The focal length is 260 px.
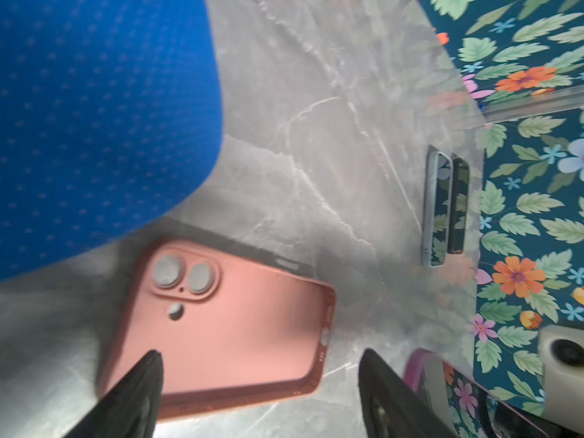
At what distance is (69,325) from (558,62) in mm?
769

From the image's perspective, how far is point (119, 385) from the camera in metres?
0.070

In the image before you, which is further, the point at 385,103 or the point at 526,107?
the point at 526,107

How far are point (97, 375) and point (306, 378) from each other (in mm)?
143

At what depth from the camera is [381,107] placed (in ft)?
0.902

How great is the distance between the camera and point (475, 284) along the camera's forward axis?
25.52 inches

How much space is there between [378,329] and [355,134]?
19.0 cm

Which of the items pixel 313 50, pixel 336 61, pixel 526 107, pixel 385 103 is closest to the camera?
pixel 313 50

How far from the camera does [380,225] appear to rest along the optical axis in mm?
282

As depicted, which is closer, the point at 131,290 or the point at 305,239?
the point at 131,290

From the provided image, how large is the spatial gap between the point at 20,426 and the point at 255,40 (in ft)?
0.652

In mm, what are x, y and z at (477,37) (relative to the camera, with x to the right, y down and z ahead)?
(298, -276, 453)

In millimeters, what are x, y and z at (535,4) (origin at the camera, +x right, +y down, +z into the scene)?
(333, -278, 395)

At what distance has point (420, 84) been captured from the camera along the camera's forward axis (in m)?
0.354

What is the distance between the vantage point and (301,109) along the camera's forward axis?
184 millimetres

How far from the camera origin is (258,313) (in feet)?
0.516

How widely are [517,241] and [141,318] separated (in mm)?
821

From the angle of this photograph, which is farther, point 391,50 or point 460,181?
point 460,181

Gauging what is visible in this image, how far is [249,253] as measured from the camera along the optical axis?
0.504 feet

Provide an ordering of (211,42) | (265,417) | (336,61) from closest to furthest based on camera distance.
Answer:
(211,42) → (265,417) → (336,61)

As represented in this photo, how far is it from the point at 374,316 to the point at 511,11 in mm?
455

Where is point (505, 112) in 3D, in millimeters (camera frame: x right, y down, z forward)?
(506, -239, 676)

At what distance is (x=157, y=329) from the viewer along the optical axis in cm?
11.2
